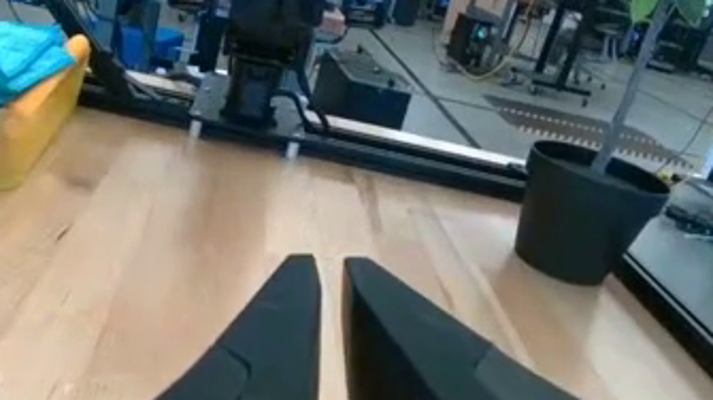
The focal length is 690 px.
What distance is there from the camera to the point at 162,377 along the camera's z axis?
1.170ft

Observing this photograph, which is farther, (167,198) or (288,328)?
(167,198)

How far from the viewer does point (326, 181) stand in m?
0.699

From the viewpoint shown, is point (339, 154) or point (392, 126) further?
point (392, 126)

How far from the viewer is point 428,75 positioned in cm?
436.6

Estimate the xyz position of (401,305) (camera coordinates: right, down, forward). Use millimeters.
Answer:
(5, 13, 89)

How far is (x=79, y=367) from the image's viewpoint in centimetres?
34.5

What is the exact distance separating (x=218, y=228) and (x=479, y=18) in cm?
452.6

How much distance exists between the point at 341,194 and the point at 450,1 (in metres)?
4.387

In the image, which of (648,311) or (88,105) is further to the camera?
(88,105)

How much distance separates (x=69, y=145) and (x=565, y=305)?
0.450 m

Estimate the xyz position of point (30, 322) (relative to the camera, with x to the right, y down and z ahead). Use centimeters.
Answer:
(-18.1, 6.8, 36.5)

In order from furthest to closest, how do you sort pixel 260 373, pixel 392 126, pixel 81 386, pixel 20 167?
pixel 392 126, pixel 20 167, pixel 81 386, pixel 260 373

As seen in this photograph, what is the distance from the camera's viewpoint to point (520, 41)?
4880 millimetres

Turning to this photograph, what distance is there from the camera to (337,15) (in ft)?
1.985

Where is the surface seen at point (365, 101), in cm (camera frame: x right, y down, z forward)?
(2.4, -34.8, 244.9)

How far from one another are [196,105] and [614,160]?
16.51 inches

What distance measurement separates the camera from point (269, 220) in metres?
0.580

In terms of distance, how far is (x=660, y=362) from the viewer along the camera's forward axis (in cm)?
54.1

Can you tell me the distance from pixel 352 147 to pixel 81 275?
0.399 metres

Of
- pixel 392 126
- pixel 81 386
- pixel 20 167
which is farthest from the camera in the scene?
pixel 392 126

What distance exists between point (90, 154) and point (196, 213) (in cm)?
13.1

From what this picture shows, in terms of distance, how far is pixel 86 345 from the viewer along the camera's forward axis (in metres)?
0.361
